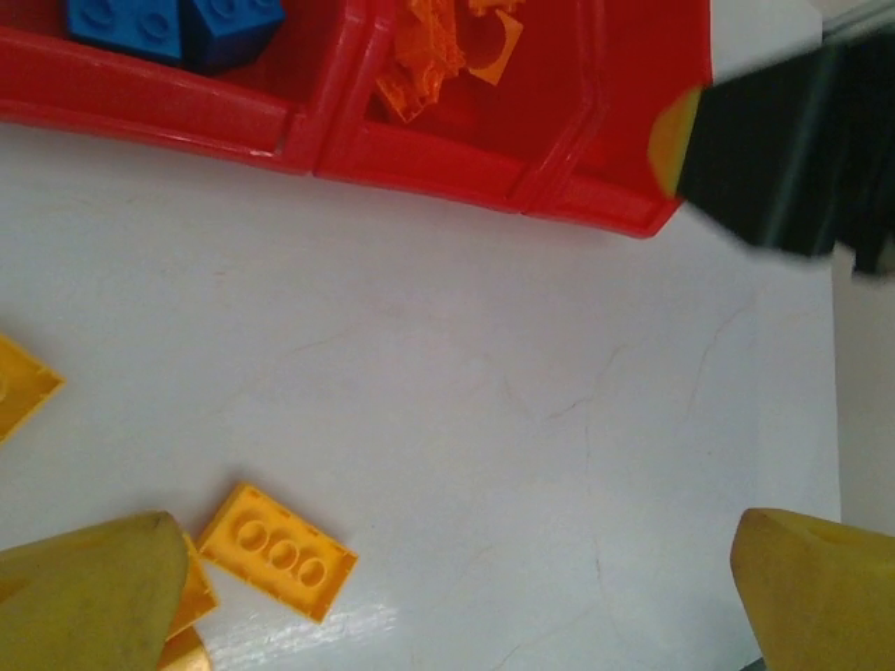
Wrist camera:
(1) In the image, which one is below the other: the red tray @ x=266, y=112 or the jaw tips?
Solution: the jaw tips
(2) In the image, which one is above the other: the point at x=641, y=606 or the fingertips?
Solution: the fingertips
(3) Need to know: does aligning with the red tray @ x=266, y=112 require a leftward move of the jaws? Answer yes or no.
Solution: yes
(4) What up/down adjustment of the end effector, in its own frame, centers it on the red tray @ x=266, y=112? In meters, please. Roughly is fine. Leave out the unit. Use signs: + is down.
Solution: -0.06
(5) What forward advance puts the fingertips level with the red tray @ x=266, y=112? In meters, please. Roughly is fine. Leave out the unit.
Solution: 0.15
